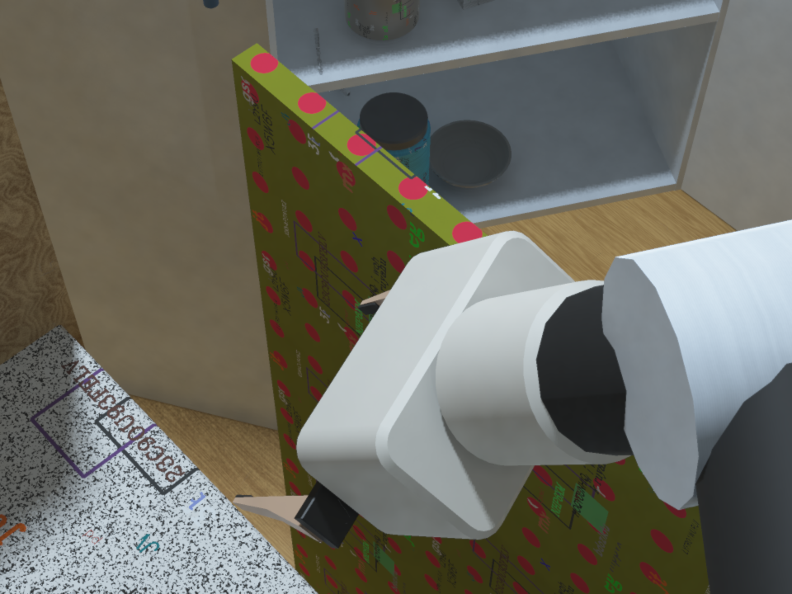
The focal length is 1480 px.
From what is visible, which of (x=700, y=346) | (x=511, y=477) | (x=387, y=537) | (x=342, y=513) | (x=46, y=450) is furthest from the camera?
(x=387, y=537)

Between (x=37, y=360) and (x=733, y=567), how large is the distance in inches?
24.90

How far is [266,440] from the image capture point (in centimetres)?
160.1

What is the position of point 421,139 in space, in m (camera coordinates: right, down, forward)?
(0.029, -0.176, 1.650)

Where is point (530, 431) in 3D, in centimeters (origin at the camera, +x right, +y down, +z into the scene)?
(3.9, 4.0, 43.5)

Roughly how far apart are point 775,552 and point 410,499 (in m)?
0.174

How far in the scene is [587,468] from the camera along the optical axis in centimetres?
84.3

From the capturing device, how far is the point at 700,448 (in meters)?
0.346

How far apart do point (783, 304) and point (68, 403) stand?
597 millimetres

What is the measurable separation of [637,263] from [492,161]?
144.6cm

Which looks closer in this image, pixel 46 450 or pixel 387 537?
pixel 46 450

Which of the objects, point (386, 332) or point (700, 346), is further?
point (386, 332)

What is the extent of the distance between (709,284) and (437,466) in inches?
5.66

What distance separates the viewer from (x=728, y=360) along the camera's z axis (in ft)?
1.131

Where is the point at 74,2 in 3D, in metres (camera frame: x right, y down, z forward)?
(-0.245, -0.224, 1.127)

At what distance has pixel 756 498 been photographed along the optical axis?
0.328 metres

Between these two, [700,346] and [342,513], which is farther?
[342,513]

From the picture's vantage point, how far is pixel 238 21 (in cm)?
109.4

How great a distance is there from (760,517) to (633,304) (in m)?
0.069

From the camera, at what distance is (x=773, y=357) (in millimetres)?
346

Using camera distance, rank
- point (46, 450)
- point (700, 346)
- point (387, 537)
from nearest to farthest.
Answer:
point (700, 346)
point (46, 450)
point (387, 537)

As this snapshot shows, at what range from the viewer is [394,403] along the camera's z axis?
1.531ft

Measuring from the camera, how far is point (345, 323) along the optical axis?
3.282 feet
